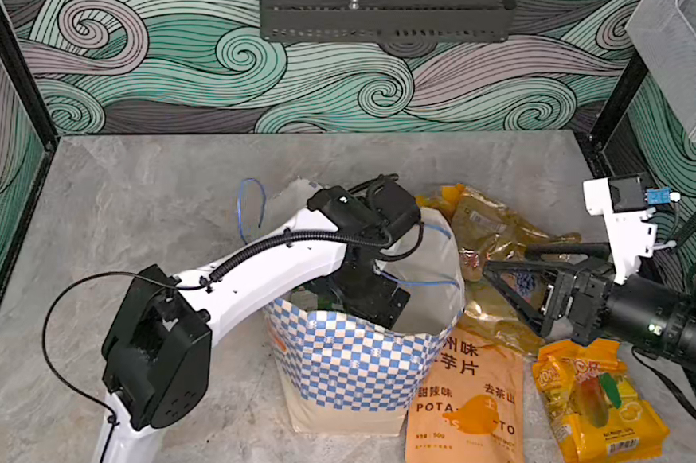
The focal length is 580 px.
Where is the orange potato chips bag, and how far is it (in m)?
(471, 382), 0.866 m
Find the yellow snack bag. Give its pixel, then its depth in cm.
(587, 389), 84.8 cm
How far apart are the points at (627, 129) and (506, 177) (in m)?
0.28
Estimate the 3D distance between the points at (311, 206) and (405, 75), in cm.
65.0
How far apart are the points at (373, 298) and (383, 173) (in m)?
0.47
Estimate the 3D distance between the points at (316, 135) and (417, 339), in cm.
67.7
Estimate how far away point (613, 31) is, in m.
1.11
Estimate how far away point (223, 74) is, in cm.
118.5
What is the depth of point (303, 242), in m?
0.58
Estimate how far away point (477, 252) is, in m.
0.95
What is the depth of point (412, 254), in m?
0.74
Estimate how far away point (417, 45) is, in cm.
113.3
